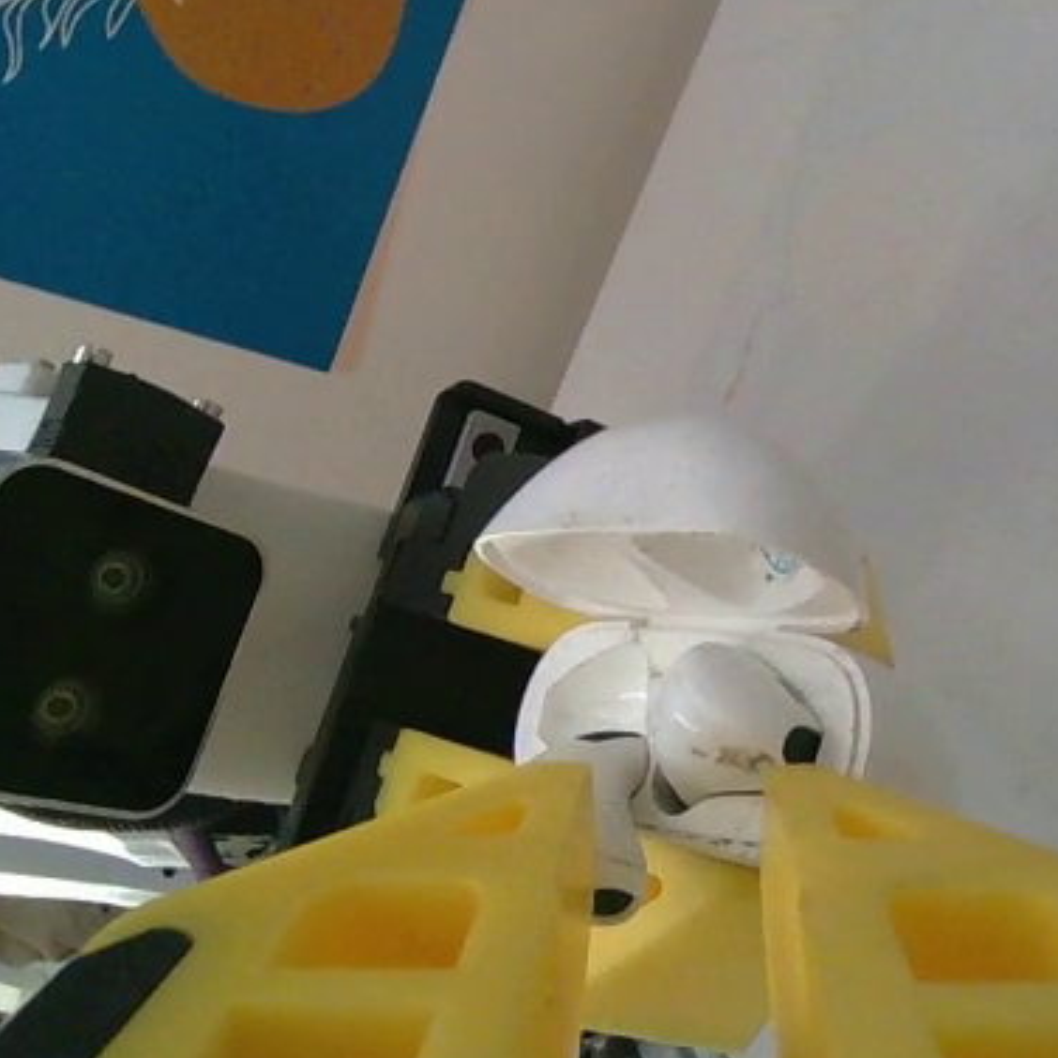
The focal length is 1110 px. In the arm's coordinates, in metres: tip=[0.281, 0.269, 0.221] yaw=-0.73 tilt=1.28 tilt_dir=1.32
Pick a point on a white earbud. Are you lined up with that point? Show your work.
White earbud: at (721, 724)
Going straight down, the gripper lands at: (711, 816)
Gap right in the picture: about 0.003 m
Gap up in the picture: about 0.007 m
Picture right, in the arm's axes = (cos(yaw), sin(yaw)) = (cos(-0.73), sin(-0.73)) = (0.745, -0.667)
Picture up, in the arm's axes = (-sin(yaw), cos(yaw)) = (0.667, 0.745)
Move = gap right * picture right + gap up * picture up = 0.003 * (0.745, -0.667) + 0.007 * (0.667, 0.745) = (0.007, 0.003) m
New position = tip + move = (0.281, 0.269) + (0.007, 0.003) = (0.288, 0.272) m
Length of the move = sqrt(0.007^2 + 0.003^2) = 0.008 m
Lined up (within 0.02 m)? 0.008 < 0.02, so yes
